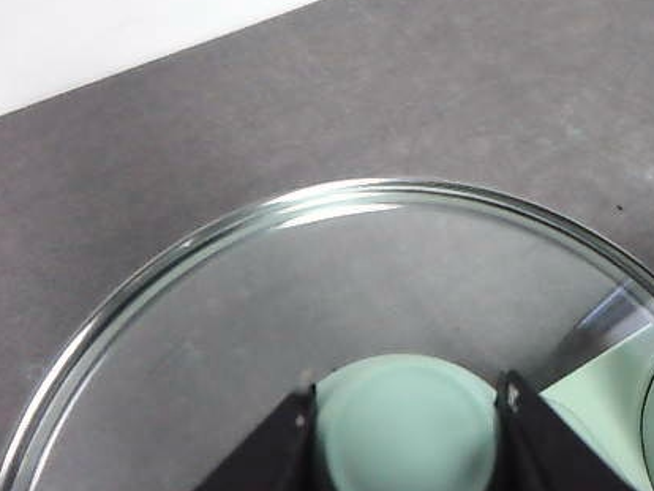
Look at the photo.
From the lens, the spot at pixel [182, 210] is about 48 cm away.
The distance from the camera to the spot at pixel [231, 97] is 53 cm.
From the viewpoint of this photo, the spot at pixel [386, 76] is 54 cm away.
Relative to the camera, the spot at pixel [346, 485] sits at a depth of 10 cm.
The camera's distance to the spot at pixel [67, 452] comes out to 15 cm.
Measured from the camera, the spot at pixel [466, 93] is 53 cm away.
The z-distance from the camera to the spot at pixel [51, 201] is 49 cm.
